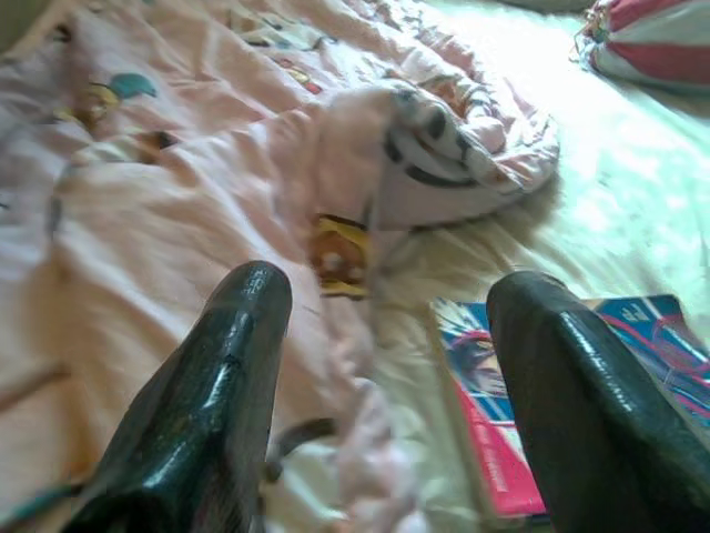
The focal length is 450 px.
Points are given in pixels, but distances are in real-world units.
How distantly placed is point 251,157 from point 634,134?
63.9 centimetres

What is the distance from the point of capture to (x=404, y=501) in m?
0.226

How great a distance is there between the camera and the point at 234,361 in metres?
0.064

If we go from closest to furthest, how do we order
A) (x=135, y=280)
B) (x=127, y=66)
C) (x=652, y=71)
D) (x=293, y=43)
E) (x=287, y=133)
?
(x=135, y=280) → (x=287, y=133) → (x=127, y=66) → (x=293, y=43) → (x=652, y=71)

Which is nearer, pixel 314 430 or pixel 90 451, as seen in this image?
pixel 90 451

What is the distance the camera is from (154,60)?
0.556m

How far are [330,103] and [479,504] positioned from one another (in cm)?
27.0

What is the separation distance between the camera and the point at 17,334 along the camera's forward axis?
231 mm

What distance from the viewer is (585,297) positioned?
0.380 m

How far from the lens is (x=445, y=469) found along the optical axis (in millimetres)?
256

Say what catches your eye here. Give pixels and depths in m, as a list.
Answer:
- book (499,445): 0.256 m

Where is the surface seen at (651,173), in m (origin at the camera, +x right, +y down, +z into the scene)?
(0.396, -0.122, 0.585)

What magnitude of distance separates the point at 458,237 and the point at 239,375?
371mm

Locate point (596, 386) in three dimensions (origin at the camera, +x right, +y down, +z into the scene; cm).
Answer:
(3.4, 1.7, 6.1)

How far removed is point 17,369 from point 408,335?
22.8cm

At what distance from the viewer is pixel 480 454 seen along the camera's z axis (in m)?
0.251

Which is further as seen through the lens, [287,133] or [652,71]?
[652,71]

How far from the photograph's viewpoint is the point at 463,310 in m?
0.335
